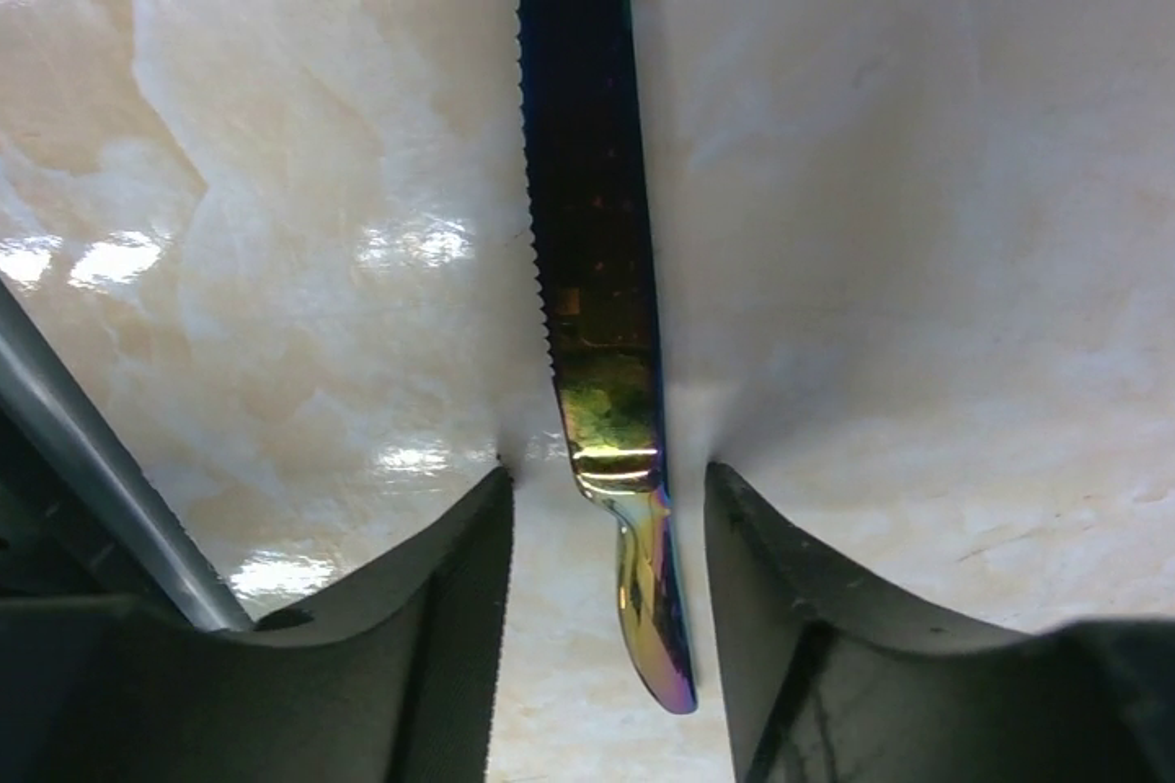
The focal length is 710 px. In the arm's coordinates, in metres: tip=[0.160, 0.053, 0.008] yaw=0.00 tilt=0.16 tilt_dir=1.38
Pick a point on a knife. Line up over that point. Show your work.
Knife: at (581, 126)
Spot straight below the gripper: (610, 482)
Offset right in the picture ≈ -0.004 m
Offset up in the picture ≈ 0.076 m
Picture right, in the arm's axes = (cos(yaw), sin(yaw)) = (cos(0.00), sin(0.00)) = (1.000, 0.000)
Picture up, in the arm's axes = (-sin(yaw), cos(yaw)) = (0.000, 1.000)
Move = offset right × picture right + offset up × picture up = -0.004 × (1.000, 0.000) + 0.076 × (0.000, 1.000) = (-0.004, 0.076) m
Goal = tip + move = (0.160, 0.053) + (-0.004, 0.076) = (0.156, 0.129) m
Distance to move = √((-0.004)² + 0.076²) = 0.076 m
Lined up before moving (within 0.02 m)? 0.076 ≥ 0.02, so no
